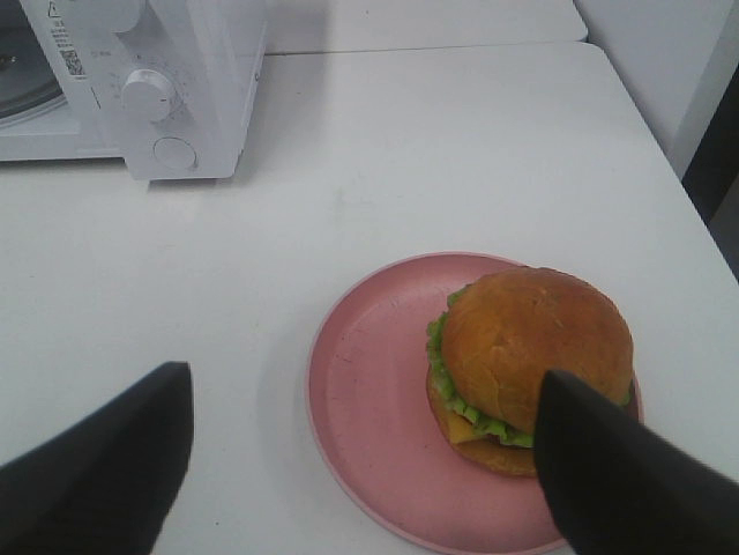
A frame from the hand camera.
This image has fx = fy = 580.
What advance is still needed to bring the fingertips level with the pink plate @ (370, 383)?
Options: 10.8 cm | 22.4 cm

22.4 cm

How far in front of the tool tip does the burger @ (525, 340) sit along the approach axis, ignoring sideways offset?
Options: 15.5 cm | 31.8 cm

15.5 cm

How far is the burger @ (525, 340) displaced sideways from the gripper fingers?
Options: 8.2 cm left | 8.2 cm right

8.2 cm right

